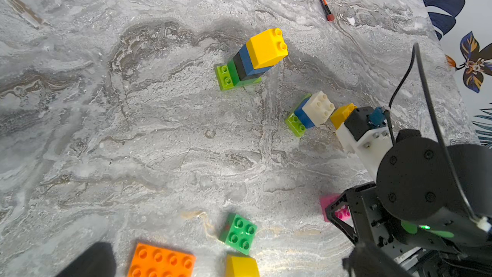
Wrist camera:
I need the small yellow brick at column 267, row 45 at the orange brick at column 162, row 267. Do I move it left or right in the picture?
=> left
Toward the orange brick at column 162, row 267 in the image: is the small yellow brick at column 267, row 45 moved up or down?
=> down
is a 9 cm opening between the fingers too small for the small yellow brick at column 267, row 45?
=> No.
